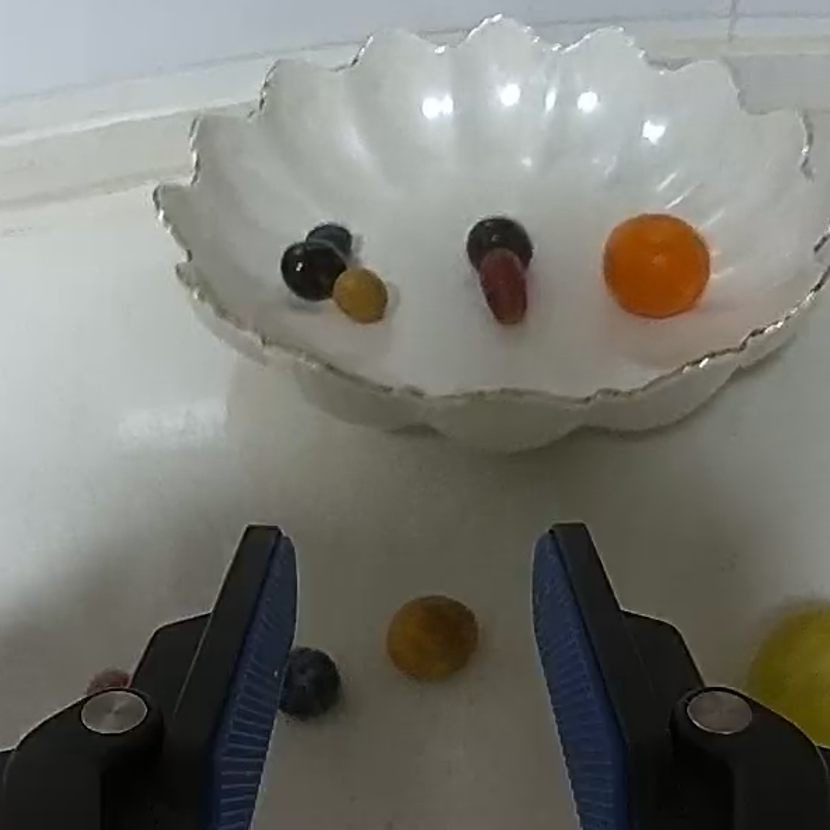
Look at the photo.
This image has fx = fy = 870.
Cropping steadily from the right border, which object starts losing pixels first: the red grape @ (504, 282) or the dark blue grape @ (311, 679)?

the red grape

To shift a zoomed-in viewing window from the red grape @ (504, 282) over to the orange fruit @ (655, 267), would the window move left or right?

right

To centre the orange fruit @ (655, 267), which direction would be productive to pan, right or left?

right

Assuming the brown-yellow fruit @ (433, 635) and the red grape @ (504, 282) were identical in real size, which would cover fewer pixels, the brown-yellow fruit @ (433, 635) or the red grape @ (504, 282)?

the red grape

